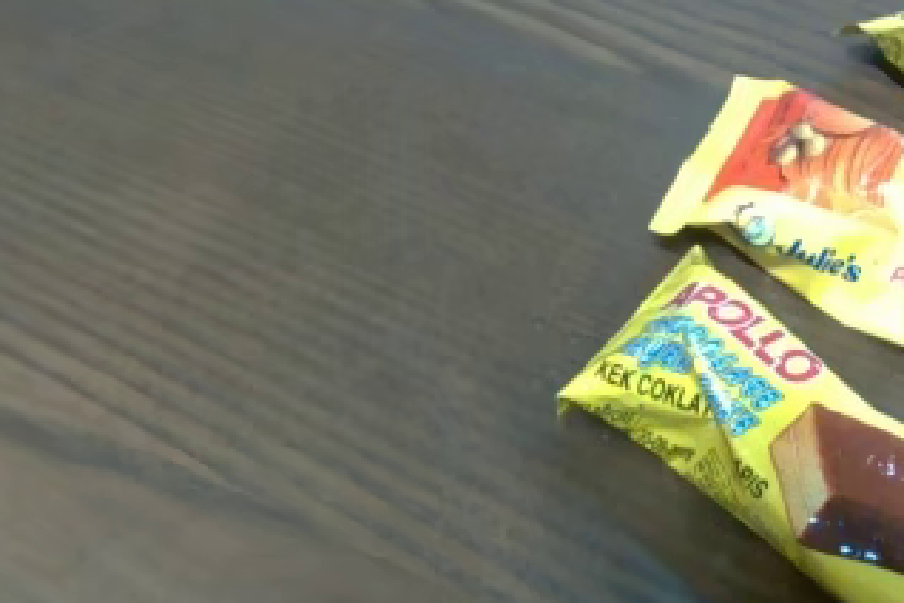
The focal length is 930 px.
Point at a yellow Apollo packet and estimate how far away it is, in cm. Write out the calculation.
Location: (899, 524)
Edges: (790, 555), (892, 421)
Apparent span = √((892 - 790)² + (555 - 421)²) = 168 px
Real span ≈ 3.4 cm
Depth = focal length × real span / apparent span = 930 × 3.4 / 168 = 18.8 cm
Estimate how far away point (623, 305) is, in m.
0.239
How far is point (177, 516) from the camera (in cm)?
20.6
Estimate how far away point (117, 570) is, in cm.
19.9
